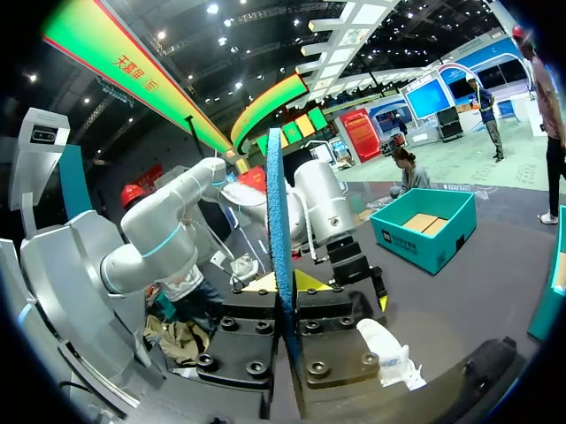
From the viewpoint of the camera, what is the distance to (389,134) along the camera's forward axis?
694.8cm

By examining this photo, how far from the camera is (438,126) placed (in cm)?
422.0

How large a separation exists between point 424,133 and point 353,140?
10.080 feet

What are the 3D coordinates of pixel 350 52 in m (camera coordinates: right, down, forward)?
(2.558, -6.099, 5.416)

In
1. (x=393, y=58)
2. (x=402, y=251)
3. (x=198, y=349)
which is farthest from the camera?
(x=393, y=58)

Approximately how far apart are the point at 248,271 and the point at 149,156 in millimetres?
7000

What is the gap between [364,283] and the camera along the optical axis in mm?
579

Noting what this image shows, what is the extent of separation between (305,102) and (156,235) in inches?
348.29

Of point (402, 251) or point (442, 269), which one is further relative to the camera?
point (402, 251)

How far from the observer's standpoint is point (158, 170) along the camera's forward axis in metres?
6.153

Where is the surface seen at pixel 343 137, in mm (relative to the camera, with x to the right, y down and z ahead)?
(2418, -2847, 7460)

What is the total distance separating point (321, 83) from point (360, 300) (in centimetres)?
893.5

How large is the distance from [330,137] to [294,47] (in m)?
4.352

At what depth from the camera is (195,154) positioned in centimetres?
701.6

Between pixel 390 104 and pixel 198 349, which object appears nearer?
pixel 198 349

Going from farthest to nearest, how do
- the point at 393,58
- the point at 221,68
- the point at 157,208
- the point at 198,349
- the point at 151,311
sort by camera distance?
the point at 393,58 → the point at 221,68 → the point at 151,311 → the point at 198,349 → the point at 157,208

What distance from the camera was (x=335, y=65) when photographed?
6180 mm

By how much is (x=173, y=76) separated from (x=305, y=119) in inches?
226.52

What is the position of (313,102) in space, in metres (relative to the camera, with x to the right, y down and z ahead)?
(1.251, -4.842, 7.955)

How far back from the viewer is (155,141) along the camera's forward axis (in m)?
6.063

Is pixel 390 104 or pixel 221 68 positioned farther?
pixel 390 104

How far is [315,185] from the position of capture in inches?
15.87

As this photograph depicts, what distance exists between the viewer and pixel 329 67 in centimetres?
627.5
